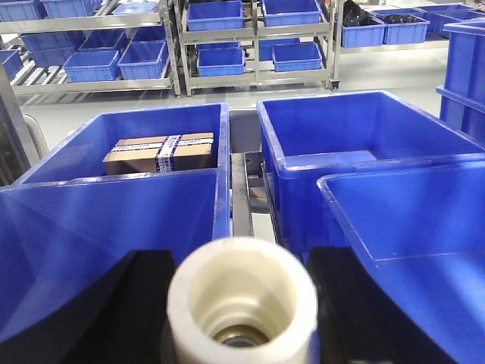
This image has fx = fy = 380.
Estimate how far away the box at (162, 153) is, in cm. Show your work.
Real size ≈ 23.4 cm
Edges: (103, 158), (211, 150)
Size in pixels = √((211 - 103)² + (158 - 150)²) = 108 px
Depth = focal length · real size / size in pixels = 380 · 23.4 / 108 = 82.3 cm
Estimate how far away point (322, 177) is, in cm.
52.0
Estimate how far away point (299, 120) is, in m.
0.939
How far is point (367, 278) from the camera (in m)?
0.093
